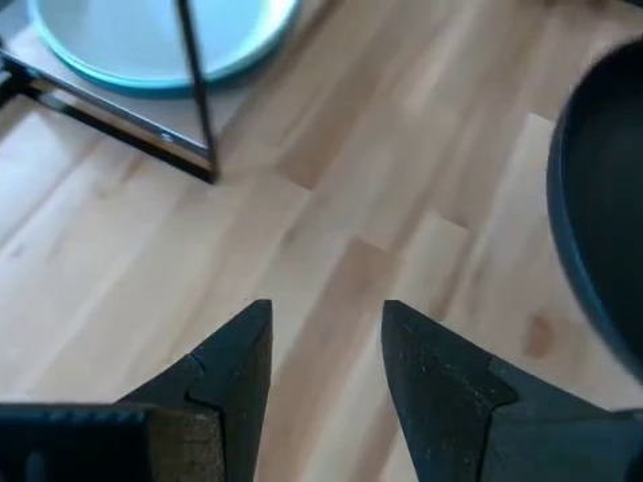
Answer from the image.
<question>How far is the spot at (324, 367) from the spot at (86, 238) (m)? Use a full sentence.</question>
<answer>The 3D distance between the spot at (324, 367) and the spot at (86, 238) comes to 0.203 metres.</answer>
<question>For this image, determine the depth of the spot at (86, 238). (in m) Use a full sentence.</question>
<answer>From where the picture was taken, the spot at (86, 238) is about 0.319 metres away.</answer>
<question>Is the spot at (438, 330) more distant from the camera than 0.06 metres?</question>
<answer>Yes</answer>
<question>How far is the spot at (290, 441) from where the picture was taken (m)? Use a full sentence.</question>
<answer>The image puts the spot at (290, 441) at a depth of 0.275 metres.</answer>
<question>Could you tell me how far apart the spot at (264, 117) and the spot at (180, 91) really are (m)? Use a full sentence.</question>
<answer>The vector from the spot at (264, 117) to the spot at (180, 91) has a length of 0.104 metres.</answer>
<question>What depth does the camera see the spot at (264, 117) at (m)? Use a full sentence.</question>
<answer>Seen from the camera, the spot at (264, 117) lies at a depth of 0.383 metres.</answer>
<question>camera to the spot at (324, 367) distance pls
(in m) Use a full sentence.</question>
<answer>From the viewpoint of this photo, the spot at (324, 367) is 0.297 metres away.</answer>
